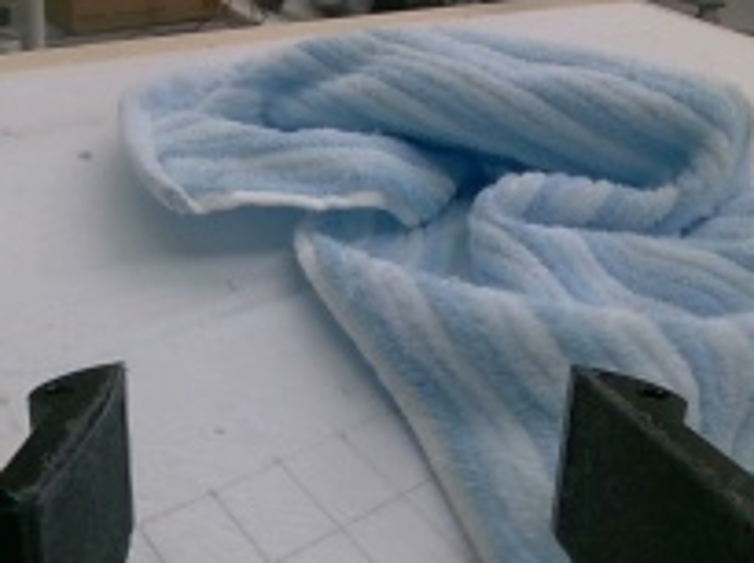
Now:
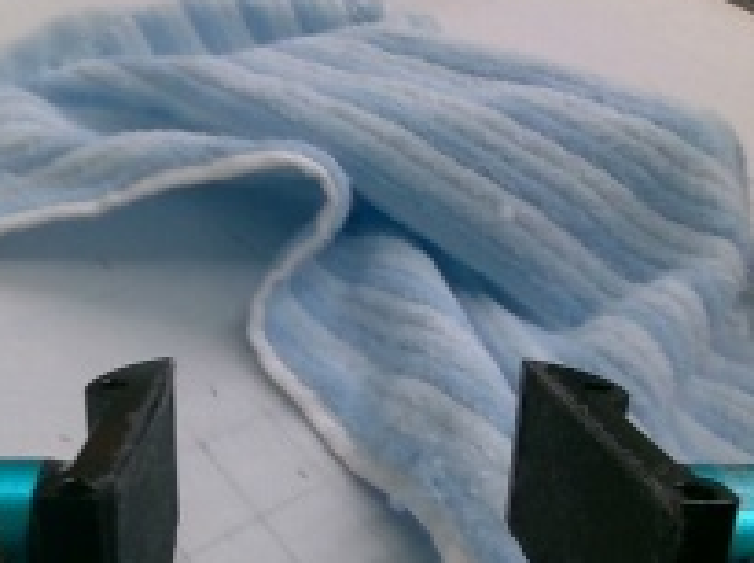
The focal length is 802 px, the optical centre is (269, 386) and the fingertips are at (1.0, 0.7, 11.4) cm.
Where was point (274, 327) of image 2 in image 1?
[389, 334]
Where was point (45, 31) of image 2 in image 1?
[164, 82]
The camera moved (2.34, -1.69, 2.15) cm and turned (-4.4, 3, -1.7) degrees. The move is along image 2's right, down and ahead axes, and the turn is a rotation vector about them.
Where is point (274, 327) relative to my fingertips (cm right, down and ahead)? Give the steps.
Match in image 1: (389, 334)
Lens distortion: small
With the camera's turn undone = (389, 334) rotated by (4.4, -3, 1.7) degrees = (350, 275)
Parallax in x = 350 - 274 = 76 px
Pixels from centre = 350 - 269 = 81 px
Depth = (focal length * move right - pixels from centre * move ahead) / parallax = (802 * 2.34 - 81 * 2.15) / 76 = (1876.68 - 174.15) / 76 = 1702.53 / 76 = 22.4 cm
Right of the camera = (x - centre x) * depth / focal length = (274 - 269) * 22.4 / 802 = 0.1 cm
Down from the camera = (y - centre y) * depth / focal length = (327 - 386) * 22.4 / 802 = -1.6 cm
Offset = (right, down, depth) - fingertips = (0.1, -1.6, 22.4) - (1.0, 0.7, 11.4) = (-0.9, -2.3, 11.0) cm
Between the fingers? no
